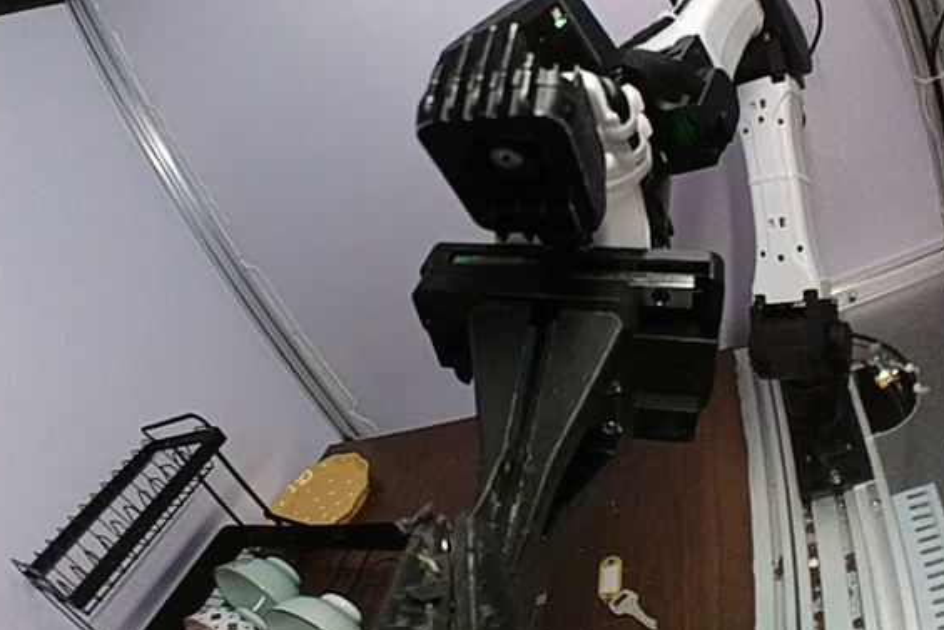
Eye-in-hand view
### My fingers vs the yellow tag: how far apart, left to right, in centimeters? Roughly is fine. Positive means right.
14

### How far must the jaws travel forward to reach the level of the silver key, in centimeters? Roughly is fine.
18

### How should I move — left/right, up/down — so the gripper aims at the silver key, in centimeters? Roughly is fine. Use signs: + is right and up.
(15, -36)

